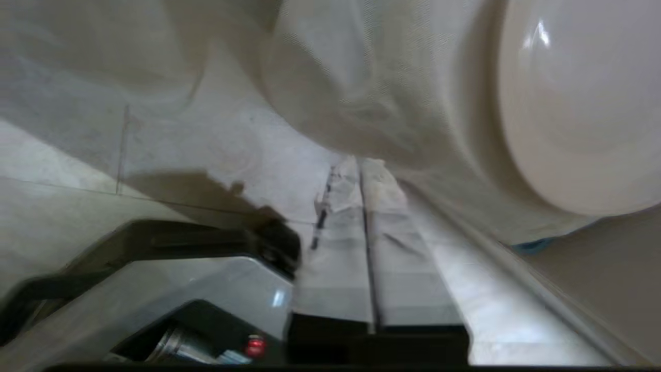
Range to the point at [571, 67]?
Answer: That's 7.1 inches.
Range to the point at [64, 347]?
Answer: That's 17.5 inches.
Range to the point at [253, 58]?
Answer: That's 22.7 inches.
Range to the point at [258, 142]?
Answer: That's 25.4 inches.
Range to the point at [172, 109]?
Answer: That's 23.2 inches.
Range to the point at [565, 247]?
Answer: That's 14.6 inches.
